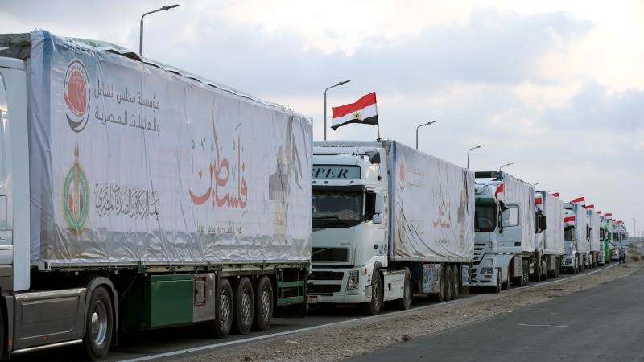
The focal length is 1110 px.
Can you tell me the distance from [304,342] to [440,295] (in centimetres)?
1459

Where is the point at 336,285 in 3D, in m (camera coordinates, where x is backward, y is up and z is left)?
(-23.52, -2.21, -0.32)

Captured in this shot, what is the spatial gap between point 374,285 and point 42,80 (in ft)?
43.3

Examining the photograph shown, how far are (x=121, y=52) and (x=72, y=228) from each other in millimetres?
2614

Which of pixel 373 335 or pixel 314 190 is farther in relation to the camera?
pixel 314 190

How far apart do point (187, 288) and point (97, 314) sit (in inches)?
103

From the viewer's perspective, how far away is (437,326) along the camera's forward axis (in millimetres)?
20375

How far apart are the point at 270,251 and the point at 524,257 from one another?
25.0 metres

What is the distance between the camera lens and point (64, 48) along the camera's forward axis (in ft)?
42.1

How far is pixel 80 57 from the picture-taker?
1318cm

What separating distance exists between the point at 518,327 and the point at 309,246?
169 inches

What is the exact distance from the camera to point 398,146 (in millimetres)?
25922

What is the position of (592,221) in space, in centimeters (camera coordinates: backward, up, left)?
(-7762, -284, -1892)

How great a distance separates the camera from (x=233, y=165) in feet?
58.0

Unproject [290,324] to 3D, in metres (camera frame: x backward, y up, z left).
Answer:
(-21.55, -2.79, 0.62)

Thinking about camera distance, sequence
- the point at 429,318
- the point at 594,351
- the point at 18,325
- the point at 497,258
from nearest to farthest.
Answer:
the point at 18,325
the point at 594,351
the point at 429,318
the point at 497,258

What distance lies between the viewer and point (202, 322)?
17.0m

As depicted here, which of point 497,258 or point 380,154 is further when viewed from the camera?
point 497,258

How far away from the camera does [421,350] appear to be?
15672mm

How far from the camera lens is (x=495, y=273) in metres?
36.8

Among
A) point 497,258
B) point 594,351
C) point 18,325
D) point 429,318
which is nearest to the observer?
point 18,325

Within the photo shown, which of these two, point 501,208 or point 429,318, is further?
point 501,208

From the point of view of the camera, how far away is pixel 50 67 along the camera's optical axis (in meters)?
12.5
